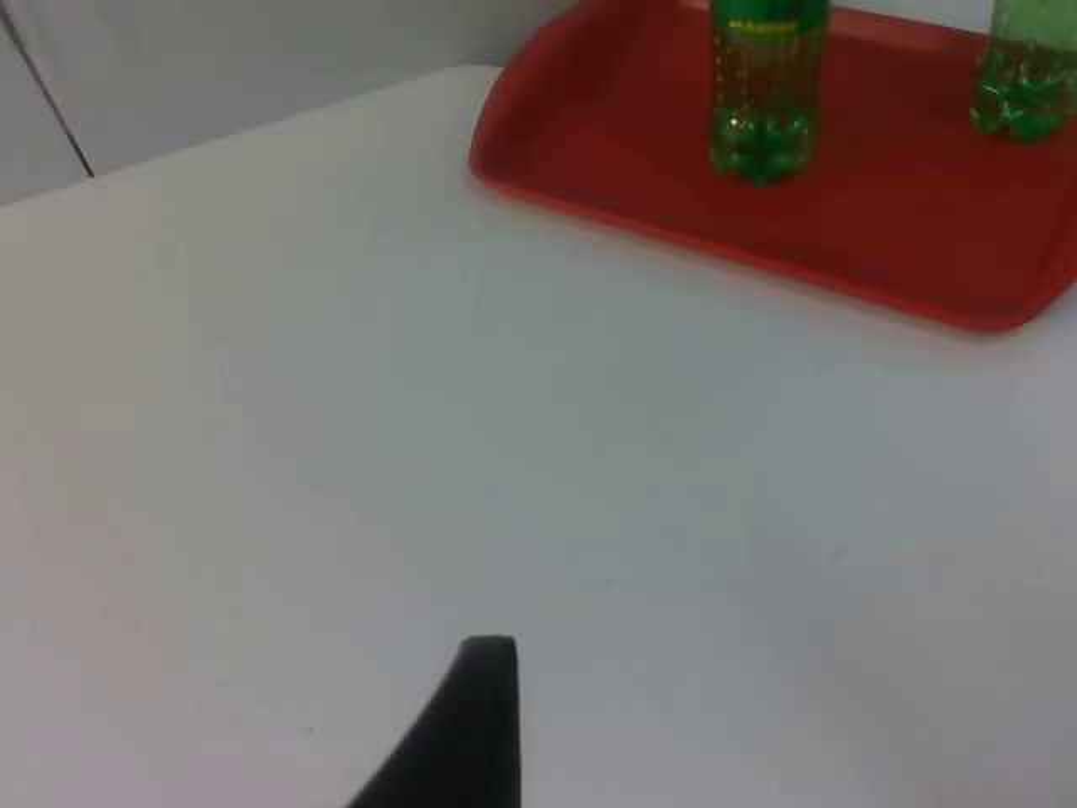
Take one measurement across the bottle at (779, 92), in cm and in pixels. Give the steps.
True size ≈ 5.8 cm
Opposite edges: (714, 92), (818, 92)
Size in pixels = 818 - 714 = 104 px
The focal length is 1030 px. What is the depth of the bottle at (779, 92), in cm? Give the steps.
Depth = focal length × true size / size in pixels = 1030 × 5.8 / 104 = 57.4 cm
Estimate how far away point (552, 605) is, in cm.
45.3
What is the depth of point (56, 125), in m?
0.672
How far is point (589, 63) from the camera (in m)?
0.713
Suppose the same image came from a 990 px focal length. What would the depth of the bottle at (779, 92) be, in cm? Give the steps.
Depth = focal length × true size / size in pixels = 990 × 5.8 / 104 = 55.2 cm
